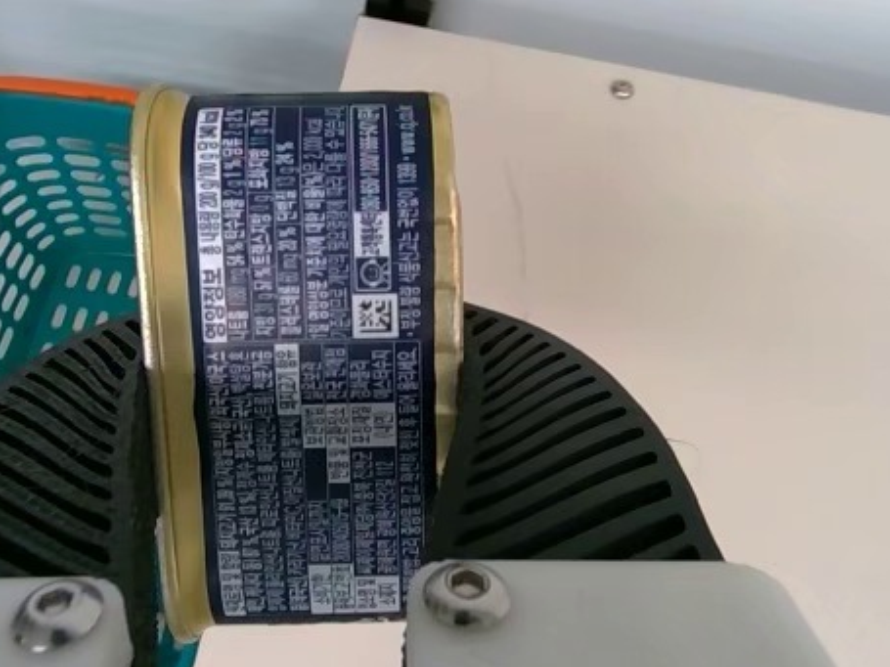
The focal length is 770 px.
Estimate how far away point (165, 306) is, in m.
0.112
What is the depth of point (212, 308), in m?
0.112
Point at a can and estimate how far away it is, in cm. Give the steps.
Location: (298, 223)
Edges: (287, 97), (326, 619)
Span in the image = √((326 - 287)² + (619 - 97)²) = 523 px
True span ≈ 8.1 cm
Depth = focal length · true span / span in the image = 770 · 8.1 / 523 = 11.9 cm
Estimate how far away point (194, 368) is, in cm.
11.3
